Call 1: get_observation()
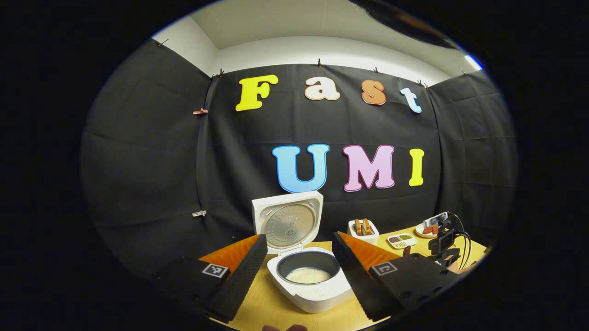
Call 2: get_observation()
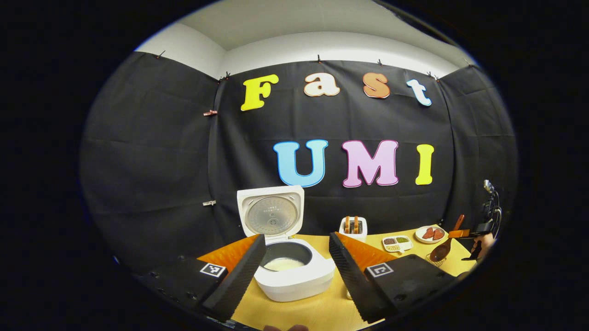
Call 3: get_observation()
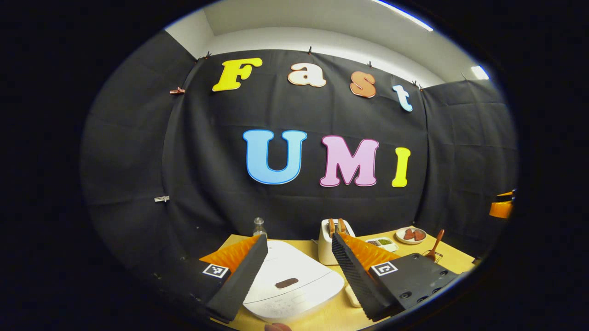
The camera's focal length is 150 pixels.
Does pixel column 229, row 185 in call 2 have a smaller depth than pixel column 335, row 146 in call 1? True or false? False.
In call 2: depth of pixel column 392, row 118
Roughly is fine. 737 mm.
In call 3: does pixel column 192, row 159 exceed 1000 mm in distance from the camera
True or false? False.
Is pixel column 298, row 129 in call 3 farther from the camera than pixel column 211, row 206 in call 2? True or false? False.
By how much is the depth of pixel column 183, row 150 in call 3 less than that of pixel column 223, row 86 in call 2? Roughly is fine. 296 mm.
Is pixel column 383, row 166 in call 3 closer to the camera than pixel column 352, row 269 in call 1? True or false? False.
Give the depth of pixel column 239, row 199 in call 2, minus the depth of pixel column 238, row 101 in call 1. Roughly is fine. -411 mm.
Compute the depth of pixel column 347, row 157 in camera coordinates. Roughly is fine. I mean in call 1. 826 mm.
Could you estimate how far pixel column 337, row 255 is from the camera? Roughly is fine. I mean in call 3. 109 mm.
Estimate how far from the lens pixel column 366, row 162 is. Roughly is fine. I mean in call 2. 787 mm.
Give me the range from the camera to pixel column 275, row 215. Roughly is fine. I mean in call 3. 745 mm.
